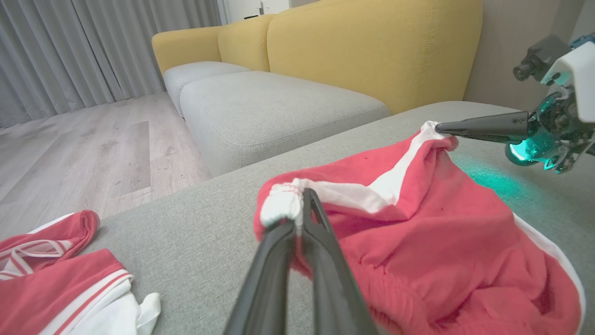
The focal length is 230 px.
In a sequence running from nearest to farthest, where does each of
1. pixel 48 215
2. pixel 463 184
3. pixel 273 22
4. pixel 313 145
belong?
pixel 463 184, pixel 313 145, pixel 48 215, pixel 273 22

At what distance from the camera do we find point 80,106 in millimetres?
2601

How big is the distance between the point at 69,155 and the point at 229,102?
1.439 meters

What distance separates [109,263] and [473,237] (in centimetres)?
30.5

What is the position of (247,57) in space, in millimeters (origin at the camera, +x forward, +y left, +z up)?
(1745, 386, 929)

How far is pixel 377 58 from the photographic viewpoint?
2.596 feet

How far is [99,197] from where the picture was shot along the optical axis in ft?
3.300

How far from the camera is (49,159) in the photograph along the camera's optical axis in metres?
1.414

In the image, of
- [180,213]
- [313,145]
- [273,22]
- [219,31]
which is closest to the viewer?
[180,213]

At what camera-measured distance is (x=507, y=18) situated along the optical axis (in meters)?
0.673

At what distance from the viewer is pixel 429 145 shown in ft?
0.760

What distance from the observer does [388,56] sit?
0.752 m

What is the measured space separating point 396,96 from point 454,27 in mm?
246

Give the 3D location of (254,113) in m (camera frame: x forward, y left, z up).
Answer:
(0.670, 0.127, 0.191)

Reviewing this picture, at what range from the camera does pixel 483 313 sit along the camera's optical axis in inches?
5.21

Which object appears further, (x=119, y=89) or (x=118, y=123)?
(x=119, y=89)

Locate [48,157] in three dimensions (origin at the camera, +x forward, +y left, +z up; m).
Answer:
(1.453, 1.688, 0.141)

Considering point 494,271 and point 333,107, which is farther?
point 333,107

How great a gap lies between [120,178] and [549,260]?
1.467m

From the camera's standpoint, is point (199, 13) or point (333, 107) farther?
point (199, 13)

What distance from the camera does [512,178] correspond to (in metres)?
0.301

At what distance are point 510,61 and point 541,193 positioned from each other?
27.97 inches

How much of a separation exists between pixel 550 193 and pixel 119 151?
1.873 metres
